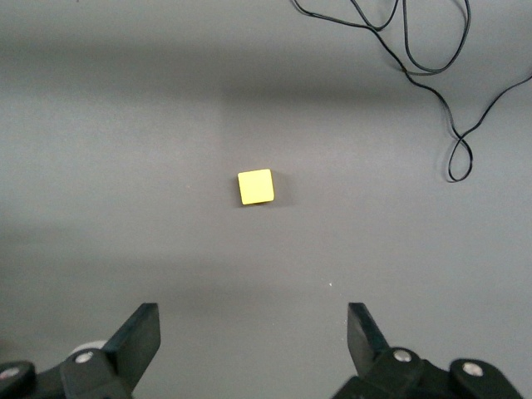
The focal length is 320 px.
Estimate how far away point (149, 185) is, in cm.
55.8
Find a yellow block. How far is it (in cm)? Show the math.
Location: (255, 183)
Endpoints: (240, 189), (272, 184)
Apparent size = √((272 - 240)² + (189 - 184)²) = 32 px
True size ≈ 5.1 cm
Distance = focal length · true size / apparent size = 320 · 5.1 / 32 = 51.0 cm
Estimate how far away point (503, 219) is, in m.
0.544
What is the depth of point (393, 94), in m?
0.535
